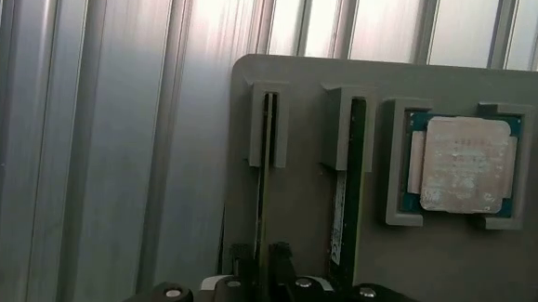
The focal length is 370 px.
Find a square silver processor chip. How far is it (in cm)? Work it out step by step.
Location: (466, 169)
Opposite edges: (462, 213), (471, 118)
Size in pixels = √((471 − 462)² + (213 − 118)²) = 95 px
Actual size ≈ 4.3 cm
Distance from the camera = focal length × actual size / size in pixels = 370 × 4.3 / 95 = 16.7 cm
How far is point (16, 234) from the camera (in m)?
0.18
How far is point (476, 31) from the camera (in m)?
0.18
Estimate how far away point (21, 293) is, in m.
0.18
